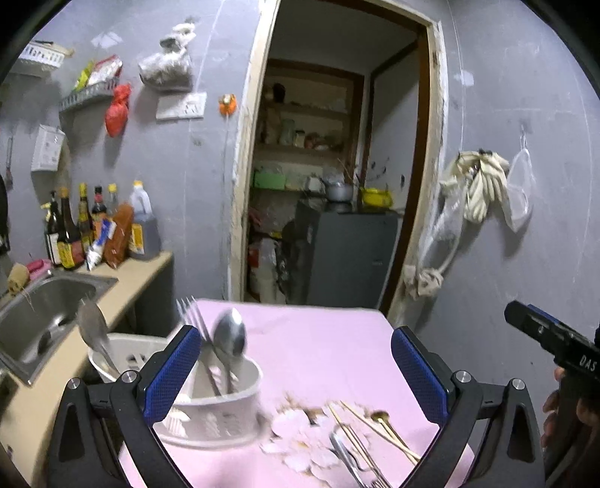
Say the depth of the pink tabletop near [318, 338]. A rough figure will do. Write numbers in words.
forty-four centimetres
Compute the depth of the white holder near [221, 410] in camera coordinates. A rough figure will do. Write numbers in words.
seventeen centimetres
Is the point at [183, 347] at less than 20 centimetres from the camera? Answer yes or no.
yes
Estimate the distance between the camera and the point at [438, 366]. A rough figure will do. Write numbers in words.
seven centimetres
What distance separates the point at [411, 152] from the camera? A rough figure will do. Write numbers in words.
one hundred nine centimetres
